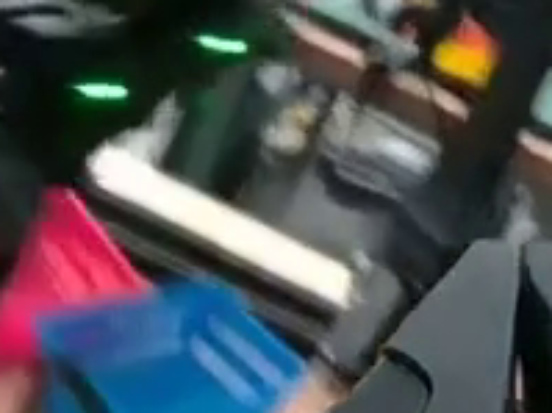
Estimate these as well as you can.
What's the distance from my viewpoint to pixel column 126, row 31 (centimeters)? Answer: 41.2 cm
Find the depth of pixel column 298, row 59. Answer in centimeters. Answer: 179.4 cm
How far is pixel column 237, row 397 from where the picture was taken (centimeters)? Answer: 66.0 cm
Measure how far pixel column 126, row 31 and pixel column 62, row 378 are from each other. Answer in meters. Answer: 0.306 m
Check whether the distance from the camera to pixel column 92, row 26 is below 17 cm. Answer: No
